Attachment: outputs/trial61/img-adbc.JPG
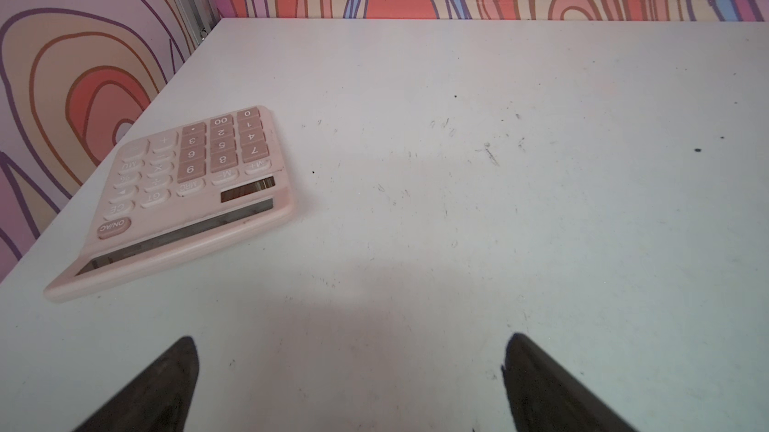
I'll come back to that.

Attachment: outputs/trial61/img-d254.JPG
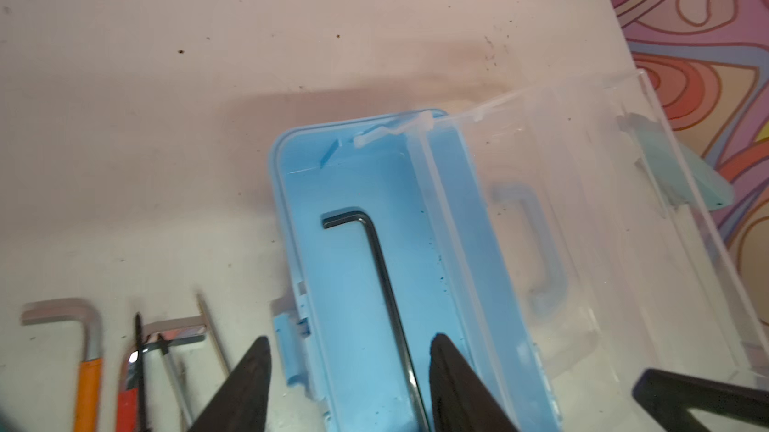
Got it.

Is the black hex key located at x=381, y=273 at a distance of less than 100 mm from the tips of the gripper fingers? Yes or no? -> No
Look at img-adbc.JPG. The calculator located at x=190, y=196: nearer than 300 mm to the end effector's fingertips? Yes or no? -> Yes
